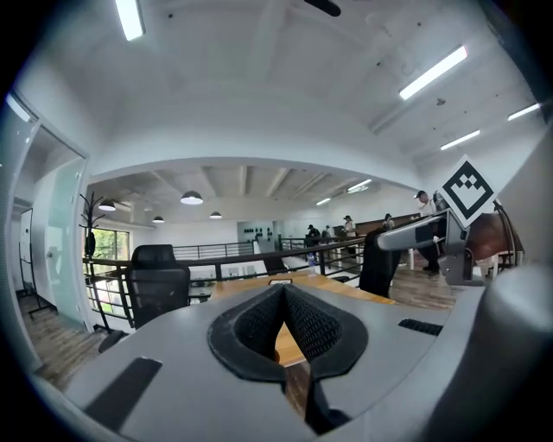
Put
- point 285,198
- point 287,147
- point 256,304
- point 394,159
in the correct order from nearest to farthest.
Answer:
point 256,304 < point 287,147 < point 394,159 < point 285,198

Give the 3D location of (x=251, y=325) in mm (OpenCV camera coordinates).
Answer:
(-17, 65, 66)

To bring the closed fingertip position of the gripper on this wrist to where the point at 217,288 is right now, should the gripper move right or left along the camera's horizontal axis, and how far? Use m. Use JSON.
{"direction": "left", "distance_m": 0.539}

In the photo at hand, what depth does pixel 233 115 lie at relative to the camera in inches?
58.69

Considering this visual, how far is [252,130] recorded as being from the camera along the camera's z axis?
60.87 inches

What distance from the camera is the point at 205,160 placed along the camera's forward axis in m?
1.358

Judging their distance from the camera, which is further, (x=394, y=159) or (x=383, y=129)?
(x=394, y=159)

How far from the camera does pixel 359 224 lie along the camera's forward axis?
5.513 metres

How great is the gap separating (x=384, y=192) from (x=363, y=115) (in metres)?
3.762

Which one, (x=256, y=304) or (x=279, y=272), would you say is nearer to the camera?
(x=256, y=304)

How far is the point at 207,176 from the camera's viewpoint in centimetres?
434.7

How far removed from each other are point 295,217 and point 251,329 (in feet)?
20.754

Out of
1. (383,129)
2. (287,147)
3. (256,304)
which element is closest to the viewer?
(256,304)

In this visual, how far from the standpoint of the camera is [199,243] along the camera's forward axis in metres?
5.584

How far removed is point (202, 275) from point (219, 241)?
1.826m

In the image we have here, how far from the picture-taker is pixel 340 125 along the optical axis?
82.72 inches

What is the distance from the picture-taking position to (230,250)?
5897 mm

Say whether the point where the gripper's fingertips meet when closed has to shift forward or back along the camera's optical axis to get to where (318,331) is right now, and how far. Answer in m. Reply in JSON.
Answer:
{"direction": "back", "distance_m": 0.047}

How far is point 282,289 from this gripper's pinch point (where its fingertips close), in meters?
0.011

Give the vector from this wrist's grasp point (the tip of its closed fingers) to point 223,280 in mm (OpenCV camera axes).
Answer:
(-573, 561, 1073)

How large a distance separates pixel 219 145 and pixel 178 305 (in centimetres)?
167.6

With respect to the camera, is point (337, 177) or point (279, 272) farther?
point (337, 177)

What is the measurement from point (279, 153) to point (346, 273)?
2.971 metres

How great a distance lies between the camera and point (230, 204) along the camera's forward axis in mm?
6065

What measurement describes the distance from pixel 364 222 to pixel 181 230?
8.522 metres

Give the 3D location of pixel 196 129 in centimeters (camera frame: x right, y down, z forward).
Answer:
(-107.6, -117.1, 132.4)

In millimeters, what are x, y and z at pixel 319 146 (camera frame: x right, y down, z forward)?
(621, -1160, 1845)
